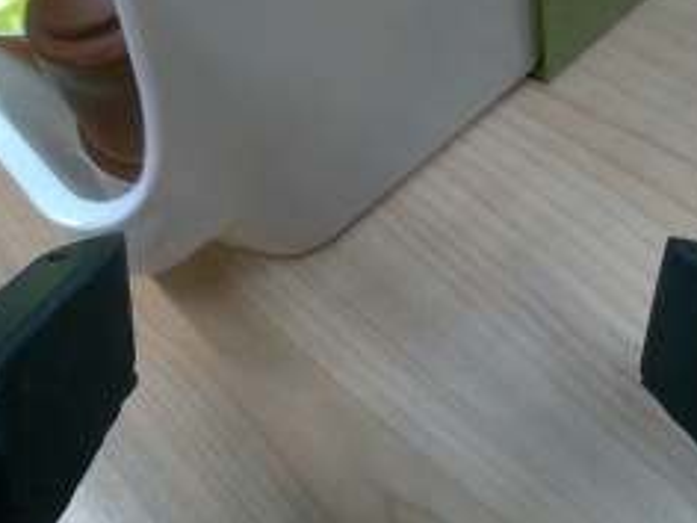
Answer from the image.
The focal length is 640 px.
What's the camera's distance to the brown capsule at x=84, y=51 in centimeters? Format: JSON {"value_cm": 10.1}
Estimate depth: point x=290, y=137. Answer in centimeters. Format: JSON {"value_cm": 12.4}
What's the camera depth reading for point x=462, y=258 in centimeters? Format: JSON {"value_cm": 16.8}
